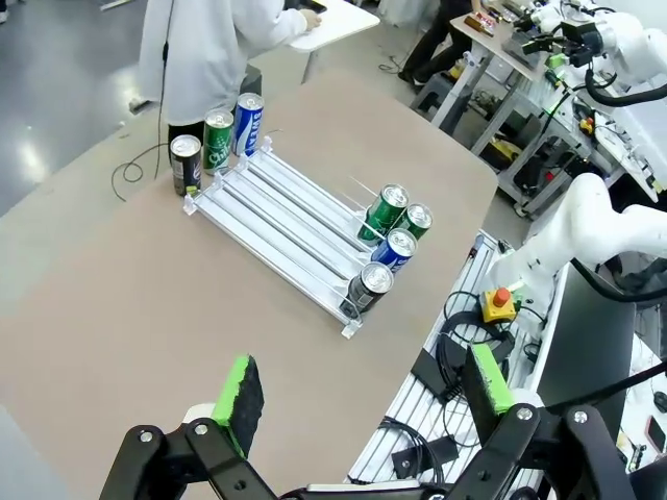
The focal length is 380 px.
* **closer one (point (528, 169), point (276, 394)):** Point (276, 394).
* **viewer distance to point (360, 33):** 326.7 centimetres.
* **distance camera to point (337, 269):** 68.7 centimetres.
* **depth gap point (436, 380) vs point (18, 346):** 34.8 centimetres.
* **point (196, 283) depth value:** 60.1 centimetres.
